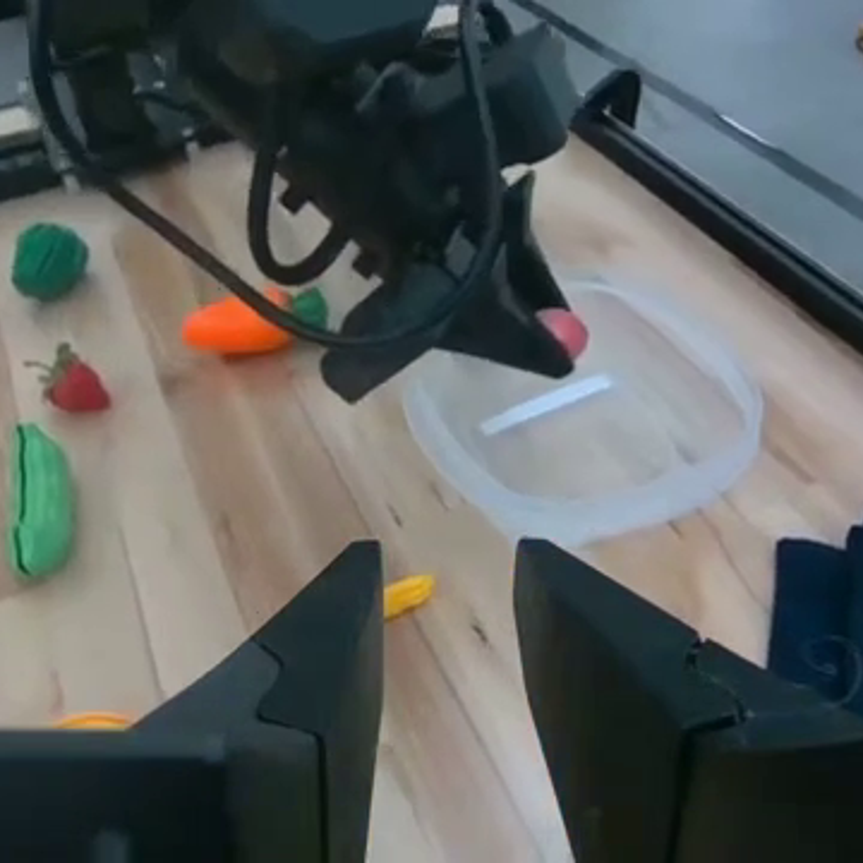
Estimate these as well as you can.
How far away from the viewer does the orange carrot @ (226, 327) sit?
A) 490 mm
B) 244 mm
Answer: A
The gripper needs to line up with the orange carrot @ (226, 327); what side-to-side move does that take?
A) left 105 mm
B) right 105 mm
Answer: A
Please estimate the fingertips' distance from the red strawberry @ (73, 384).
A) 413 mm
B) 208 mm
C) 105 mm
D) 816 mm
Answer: A
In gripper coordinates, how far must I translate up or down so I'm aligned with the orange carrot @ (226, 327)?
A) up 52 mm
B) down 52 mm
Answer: B
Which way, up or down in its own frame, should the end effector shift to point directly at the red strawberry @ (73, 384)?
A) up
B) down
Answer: B
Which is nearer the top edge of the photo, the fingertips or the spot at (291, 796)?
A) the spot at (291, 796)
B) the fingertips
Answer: B
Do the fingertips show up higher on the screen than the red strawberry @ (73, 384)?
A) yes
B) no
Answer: B
